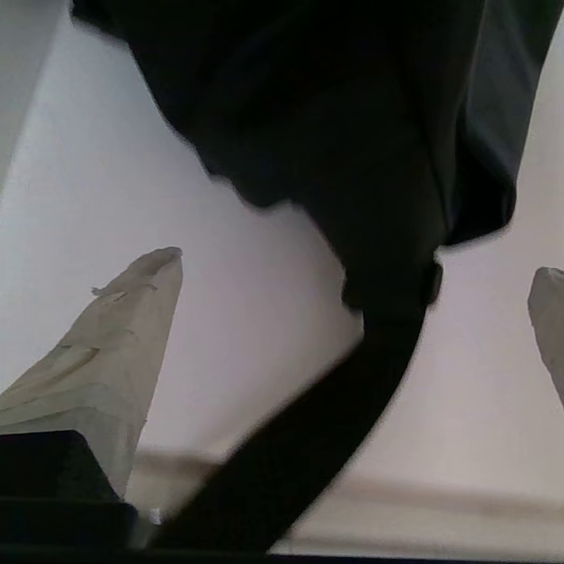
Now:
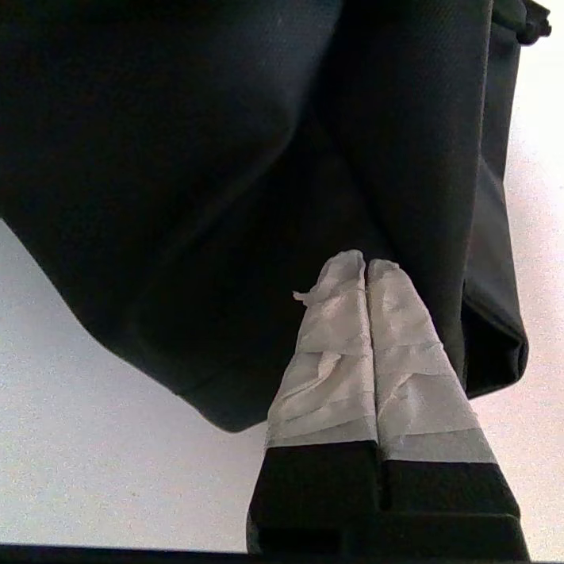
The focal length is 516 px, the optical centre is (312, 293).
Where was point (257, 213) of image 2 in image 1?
[308, 49]
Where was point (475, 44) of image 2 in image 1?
out of view
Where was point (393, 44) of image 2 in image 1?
out of view
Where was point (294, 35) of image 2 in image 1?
out of view
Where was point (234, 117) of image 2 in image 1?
out of view
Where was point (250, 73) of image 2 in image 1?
out of view
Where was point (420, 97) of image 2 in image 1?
out of view
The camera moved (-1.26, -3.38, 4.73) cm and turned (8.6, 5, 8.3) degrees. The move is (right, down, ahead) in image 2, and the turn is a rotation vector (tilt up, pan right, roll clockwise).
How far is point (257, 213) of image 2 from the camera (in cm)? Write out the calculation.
Same point in image 1: (308, 49)
Lens distortion: small
Without the rotation = (308, 49) rotated by (-8.6, -5, -8.3) degrees = (236, 143)
Disparity in y = 143 - 213 = -70 px
Pixels from centre = 143 - 293 = -150 px
Depth = (focal length * move down - pixels from centre * move ahead) / disparity = (516 * (-3.38) - (-150) * 4.73) / (-70) = (-1744.08 - (-709.5)) / (-70) = -1034.58 / (-70) = 14.8 cm
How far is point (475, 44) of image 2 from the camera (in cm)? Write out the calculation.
Same point in image 1: out of view, so can't triangulate
Depth by eye ~ 12.6 cm
